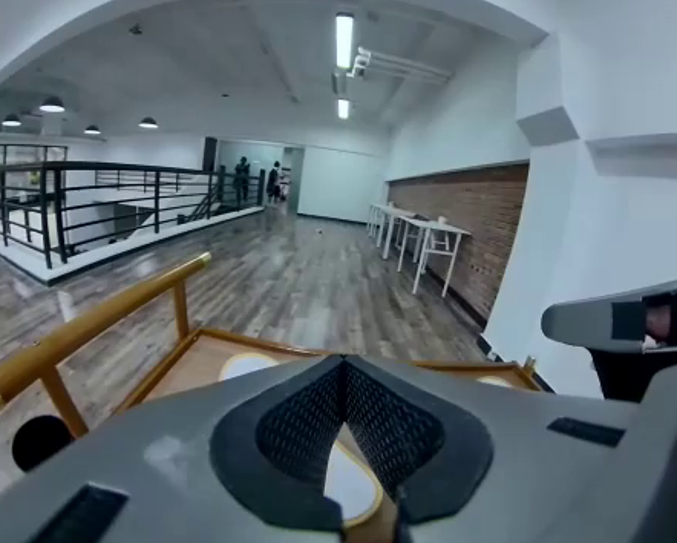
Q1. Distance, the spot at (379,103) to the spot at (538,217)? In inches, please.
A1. approximately 191.2 in

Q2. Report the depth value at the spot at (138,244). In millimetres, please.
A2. approximately 2307 mm

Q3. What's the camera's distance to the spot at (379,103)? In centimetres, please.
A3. approximately 447.2 cm

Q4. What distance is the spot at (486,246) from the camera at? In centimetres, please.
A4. approximately 195.1 cm

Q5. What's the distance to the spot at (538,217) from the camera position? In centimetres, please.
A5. approximately 113.6 cm

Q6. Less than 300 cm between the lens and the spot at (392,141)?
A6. nope

